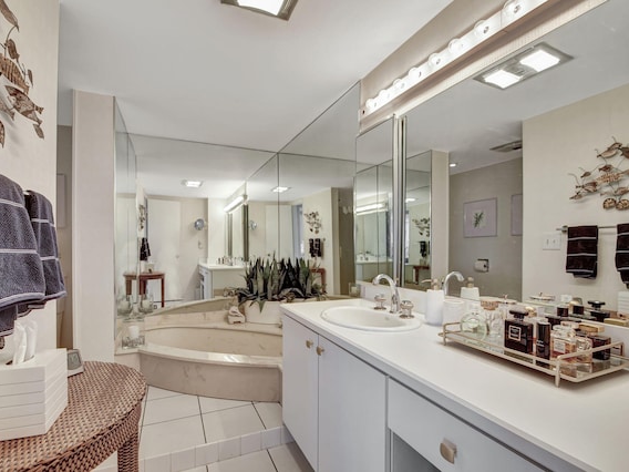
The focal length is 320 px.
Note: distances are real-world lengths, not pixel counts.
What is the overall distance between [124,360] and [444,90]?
281 cm

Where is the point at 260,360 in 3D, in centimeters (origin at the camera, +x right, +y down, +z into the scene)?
(-39, 91, 236)

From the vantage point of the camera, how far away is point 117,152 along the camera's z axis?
254 cm

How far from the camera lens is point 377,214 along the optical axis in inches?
86.2

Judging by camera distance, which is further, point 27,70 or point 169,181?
point 169,181

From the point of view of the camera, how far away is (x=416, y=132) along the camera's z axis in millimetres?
1766

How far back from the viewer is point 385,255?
2066 mm

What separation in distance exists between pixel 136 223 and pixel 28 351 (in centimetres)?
287

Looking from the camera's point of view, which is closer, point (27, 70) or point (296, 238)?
point (27, 70)

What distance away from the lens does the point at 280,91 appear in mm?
2294

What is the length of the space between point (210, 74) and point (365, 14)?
1055 mm

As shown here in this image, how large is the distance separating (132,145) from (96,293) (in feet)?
5.48

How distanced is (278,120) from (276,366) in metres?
2.02

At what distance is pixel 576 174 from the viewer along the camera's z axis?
1.07 meters

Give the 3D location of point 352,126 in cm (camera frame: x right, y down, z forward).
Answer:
(29, -84, 248)

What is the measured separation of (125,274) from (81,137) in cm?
119

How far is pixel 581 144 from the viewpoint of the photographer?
105 centimetres

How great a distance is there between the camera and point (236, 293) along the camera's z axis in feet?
11.1

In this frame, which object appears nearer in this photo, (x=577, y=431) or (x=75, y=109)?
(x=577, y=431)

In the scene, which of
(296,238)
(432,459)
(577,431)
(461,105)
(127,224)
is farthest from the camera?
(296,238)

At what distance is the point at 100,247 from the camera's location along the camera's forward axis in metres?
2.29

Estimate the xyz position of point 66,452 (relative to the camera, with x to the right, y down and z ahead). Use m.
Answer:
(-0.54, 0.47, 0.70)

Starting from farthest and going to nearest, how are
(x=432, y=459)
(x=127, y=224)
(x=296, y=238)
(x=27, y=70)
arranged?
1. (x=296, y=238)
2. (x=127, y=224)
3. (x=27, y=70)
4. (x=432, y=459)
